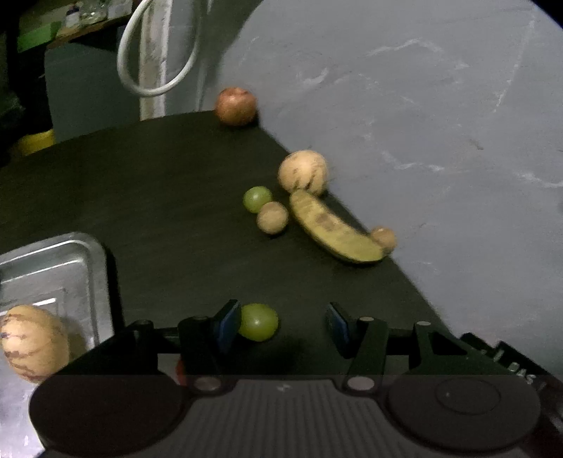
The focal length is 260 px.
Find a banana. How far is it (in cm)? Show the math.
Pixel: (327, 229)
Endpoints: (289, 200), (373, 262)
Apparent span = sqrt((373 - 289)**2 + (262 - 200)**2) = 104 px
True span ~ 9.7 cm
Depth = focal length * true span / apparent span = 260 * 9.7 / 104 = 24.2 cm
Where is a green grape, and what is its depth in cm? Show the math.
Pixel: (257, 196)
Endpoints: (246, 208), (267, 188)
Apparent span = sqrt((267 - 246)**2 + (208 - 188)**2) = 29 px
True span ~ 2.8 cm
Depth = focal length * true span / apparent span = 260 * 2.8 / 29 = 25.1 cm
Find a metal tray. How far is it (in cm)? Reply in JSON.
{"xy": [63, 267], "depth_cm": 16.1}
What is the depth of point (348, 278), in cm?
22.7
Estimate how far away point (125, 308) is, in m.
0.161
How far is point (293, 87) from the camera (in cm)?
29.8
